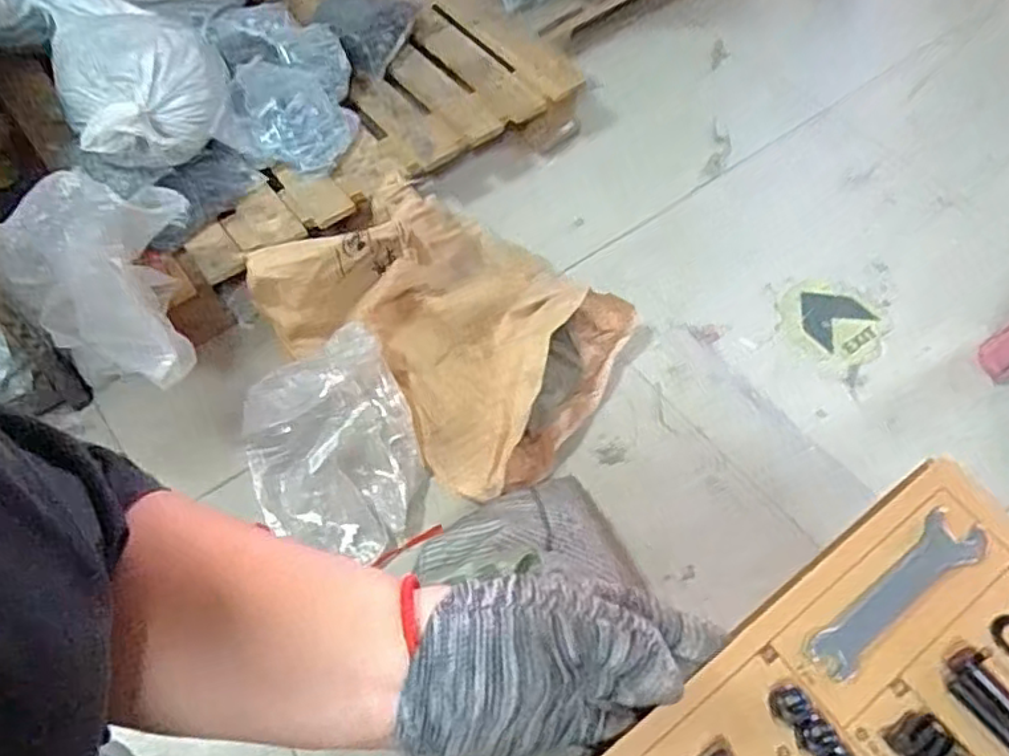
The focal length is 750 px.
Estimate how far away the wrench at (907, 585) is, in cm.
36.8
